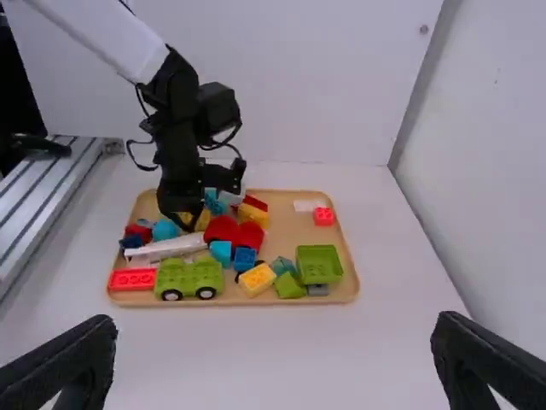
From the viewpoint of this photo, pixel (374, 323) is 486mm away.
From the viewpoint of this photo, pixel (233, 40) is 633mm away.
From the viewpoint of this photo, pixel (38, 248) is 524mm away.
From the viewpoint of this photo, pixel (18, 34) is 610mm away.
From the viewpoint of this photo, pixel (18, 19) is 593mm away.
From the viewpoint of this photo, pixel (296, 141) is 775mm away.
